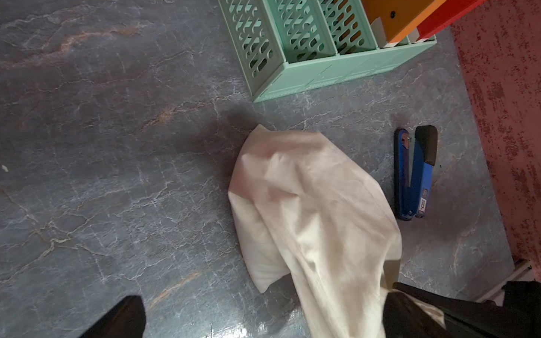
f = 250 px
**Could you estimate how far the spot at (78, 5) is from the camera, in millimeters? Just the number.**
261

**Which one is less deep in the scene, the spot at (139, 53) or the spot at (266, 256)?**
spot at (266, 256)

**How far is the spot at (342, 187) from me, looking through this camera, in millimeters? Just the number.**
220

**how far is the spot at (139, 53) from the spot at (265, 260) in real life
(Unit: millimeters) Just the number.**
257

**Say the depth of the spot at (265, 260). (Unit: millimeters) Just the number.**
250

